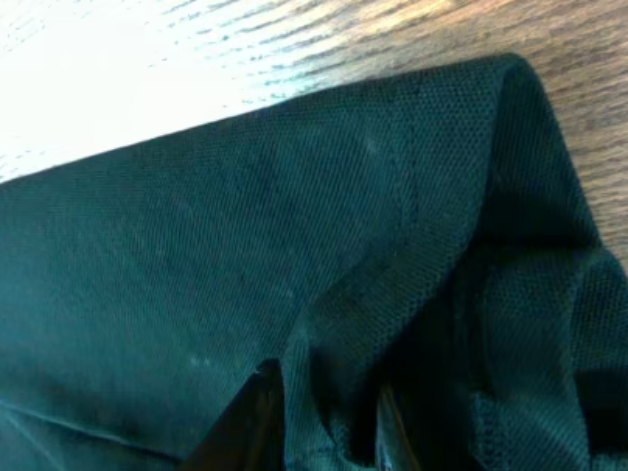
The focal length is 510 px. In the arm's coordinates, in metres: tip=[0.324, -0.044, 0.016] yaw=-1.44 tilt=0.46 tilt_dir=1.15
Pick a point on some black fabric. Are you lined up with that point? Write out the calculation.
Black fabric: at (348, 233)
Where the gripper would land: (339, 381)
Offset right in the image ~ -0.005 m
Offset up in the image ~ 0.024 m
Image right, in the arm's axes = (cos(yaw), sin(yaw)) = (cos(-1.44), sin(-1.44)) = (0.130, -0.991)
Image up, in the arm's axes = (-sin(yaw), cos(yaw)) = (0.991, 0.130)
Move = offset right * image right + offset up * image up = -0.005 * (0.130, -0.991) + 0.024 * (0.991, 0.130) = (0.023, 0.008) m
Goal = tip + move = (0.324, -0.044) + (0.023, 0.008) = (0.347, -0.036) m
Length of the move = sqrt(0.023**2 + 0.008**2) = 0.024 m
Lined up (within 0.02 m)? 0.024 >= 0.02, so no
